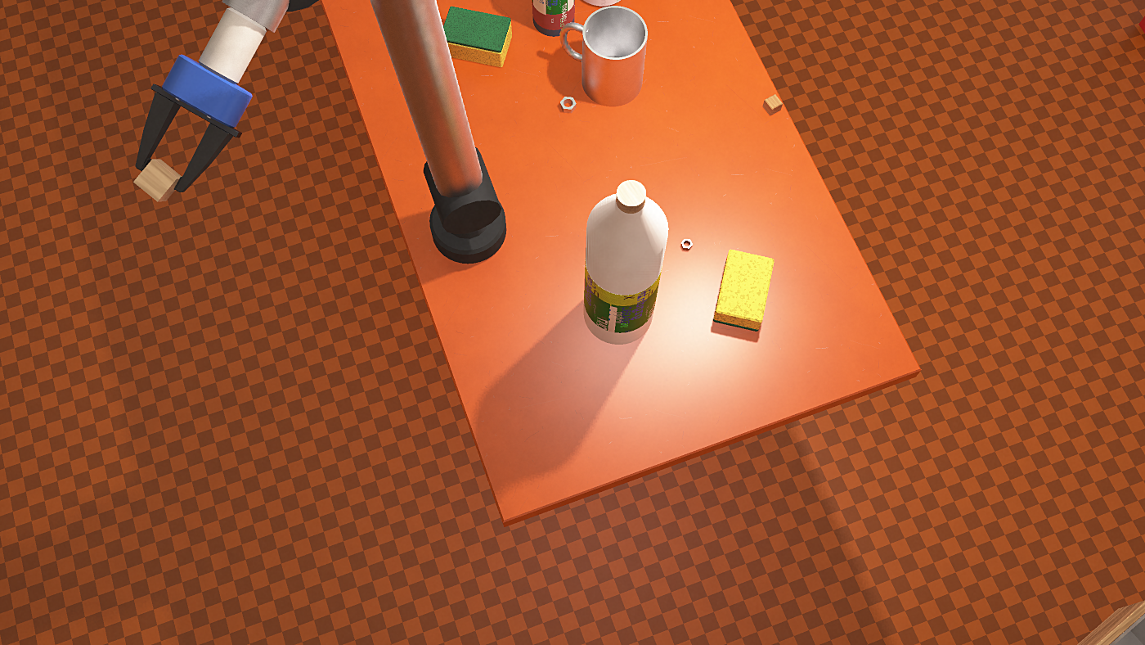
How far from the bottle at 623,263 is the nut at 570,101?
About 0.42 metres.
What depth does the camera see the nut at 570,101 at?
About 1.53 metres.
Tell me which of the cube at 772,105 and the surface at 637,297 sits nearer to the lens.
The surface at 637,297.
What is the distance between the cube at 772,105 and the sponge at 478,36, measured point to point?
About 0.41 metres.
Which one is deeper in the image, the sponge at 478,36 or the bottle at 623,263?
The sponge.
